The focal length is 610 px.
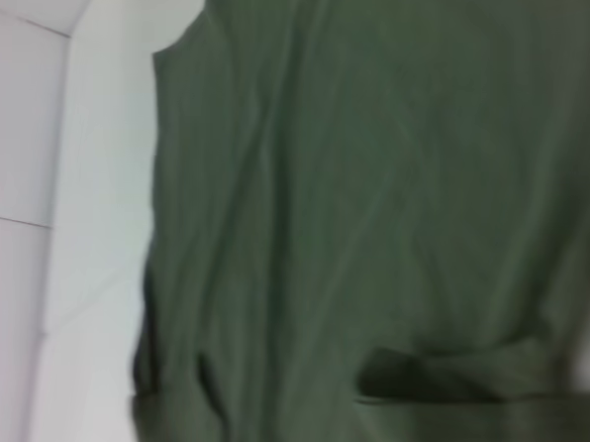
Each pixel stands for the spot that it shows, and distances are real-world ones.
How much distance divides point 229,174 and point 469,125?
0.842 feet

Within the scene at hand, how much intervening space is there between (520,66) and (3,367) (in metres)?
0.858

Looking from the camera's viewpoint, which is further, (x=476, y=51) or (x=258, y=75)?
(x=258, y=75)

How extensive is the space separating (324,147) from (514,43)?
0.151 meters

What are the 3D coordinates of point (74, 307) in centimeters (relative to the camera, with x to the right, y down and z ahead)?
(-29.7, 11.7, 82.9)

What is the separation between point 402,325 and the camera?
33.6 cm

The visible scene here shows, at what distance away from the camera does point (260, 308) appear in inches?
17.53

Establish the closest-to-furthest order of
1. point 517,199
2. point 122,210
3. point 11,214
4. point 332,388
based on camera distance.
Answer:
point 517,199 → point 332,388 → point 122,210 → point 11,214

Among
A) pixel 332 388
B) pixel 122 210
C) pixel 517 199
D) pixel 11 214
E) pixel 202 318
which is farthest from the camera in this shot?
pixel 11 214

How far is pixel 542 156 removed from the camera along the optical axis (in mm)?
283

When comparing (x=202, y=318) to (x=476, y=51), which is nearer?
(x=476, y=51)

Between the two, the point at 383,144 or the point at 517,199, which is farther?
the point at 383,144

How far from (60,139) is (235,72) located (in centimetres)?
63.7

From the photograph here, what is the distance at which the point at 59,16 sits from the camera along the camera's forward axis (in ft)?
3.721

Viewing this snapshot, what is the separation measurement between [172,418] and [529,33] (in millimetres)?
401

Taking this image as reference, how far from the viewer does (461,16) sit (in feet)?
1.153

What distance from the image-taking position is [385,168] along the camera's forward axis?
0.375m

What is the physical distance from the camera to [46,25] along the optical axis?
115.2 centimetres

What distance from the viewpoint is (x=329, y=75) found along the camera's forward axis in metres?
0.444

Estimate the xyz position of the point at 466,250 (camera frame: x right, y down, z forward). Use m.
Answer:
(0.087, 0.015, 0.312)

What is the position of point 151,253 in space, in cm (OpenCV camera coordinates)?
(-15.1, 3.4, 64.1)

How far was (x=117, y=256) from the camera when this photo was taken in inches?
28.84

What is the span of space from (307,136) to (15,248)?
2.323ft
